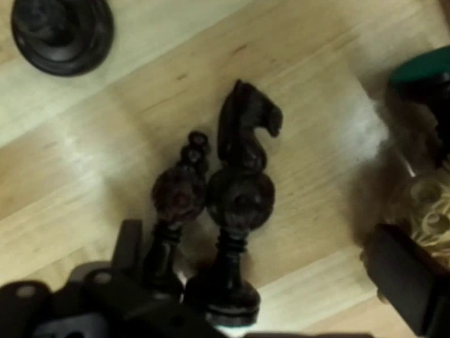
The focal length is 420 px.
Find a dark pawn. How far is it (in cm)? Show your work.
Position in the image: (61, 31)
Endpoints: (12, 31), (114, 31)
Apparent span = 114 − 12 = 102 px
True span ≈ 3.6 cm
Distance = focal length × true span ÷ apparent span = 420 × 3.6 ÷ 102 = 14.8 cm
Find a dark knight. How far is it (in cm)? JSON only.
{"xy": [241, 197], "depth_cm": 15.1}
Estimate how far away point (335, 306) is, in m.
0.185
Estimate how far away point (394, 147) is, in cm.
16.8
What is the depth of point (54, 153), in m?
0.173
